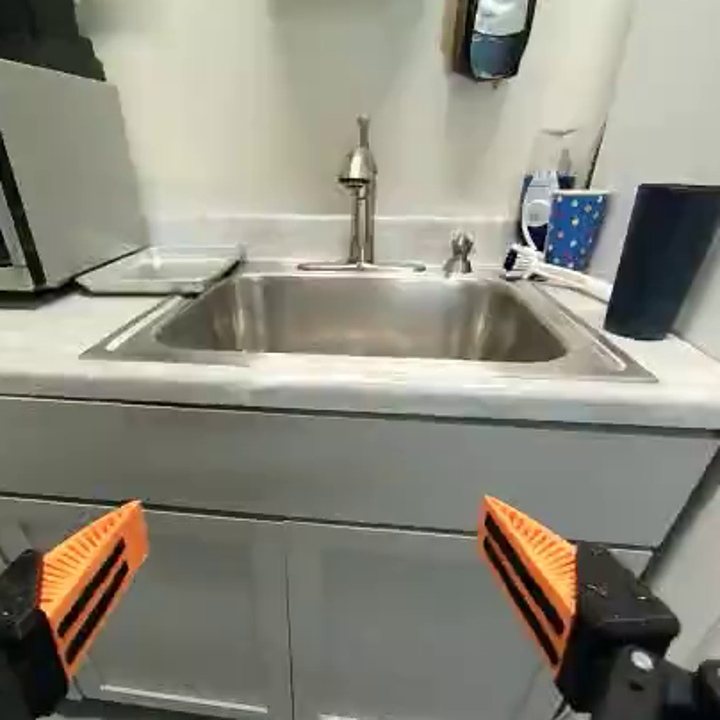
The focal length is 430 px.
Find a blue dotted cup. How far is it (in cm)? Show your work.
Location: (580, 209)
Opposite edges: (550, 224), (598, 231)
Span in pixels = √((598 − 550)² + (231 − 224)²) = 49 px
Actual span ≈ 7.8 cm
Depth = focal length × actual span / span in pixels = 430 × 7.8 / 49 = 68.4 cm
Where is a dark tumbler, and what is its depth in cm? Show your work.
Location: (674, 223)
Opposite edges: (644, 340), (686, 187)
Span in pixels = √((686 − 644)² + (340 − 187)²) = 159 px
Actual span ≈ 16.6 cm
Depth = focal length × actual span / span in pixels = 430 × 16.6 / 159 = 44.9 cm
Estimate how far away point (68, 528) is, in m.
0.605
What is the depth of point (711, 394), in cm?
40.3
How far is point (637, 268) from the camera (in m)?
0.488
